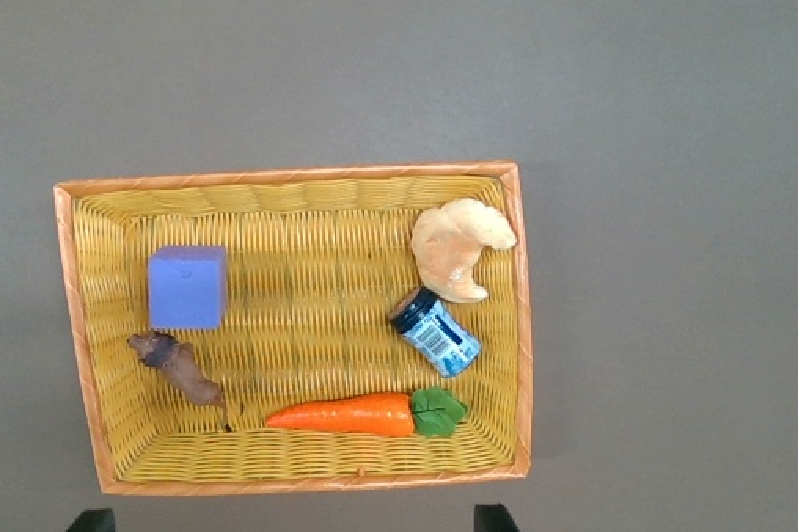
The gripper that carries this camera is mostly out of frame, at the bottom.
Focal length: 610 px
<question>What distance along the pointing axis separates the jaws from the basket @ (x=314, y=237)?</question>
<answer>approximately 42.1 centimetres</answer>
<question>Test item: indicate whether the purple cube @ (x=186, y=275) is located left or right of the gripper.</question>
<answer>left</answer>
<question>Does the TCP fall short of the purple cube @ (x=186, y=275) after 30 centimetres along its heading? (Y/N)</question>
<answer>Y</answer>
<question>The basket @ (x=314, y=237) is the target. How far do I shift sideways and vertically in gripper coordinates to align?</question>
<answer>left 0.7 centimetres, then up 6.5 centimetres</answer>
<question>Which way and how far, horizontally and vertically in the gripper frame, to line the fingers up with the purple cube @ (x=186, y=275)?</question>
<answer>left 11.5 centimetres, then up 3.5 centimetres</answer>
